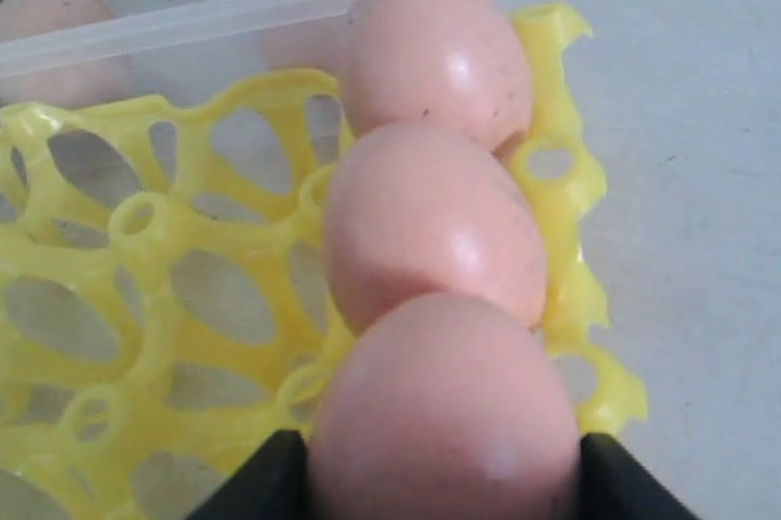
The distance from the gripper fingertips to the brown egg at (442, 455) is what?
Approximately 31 millimeters.
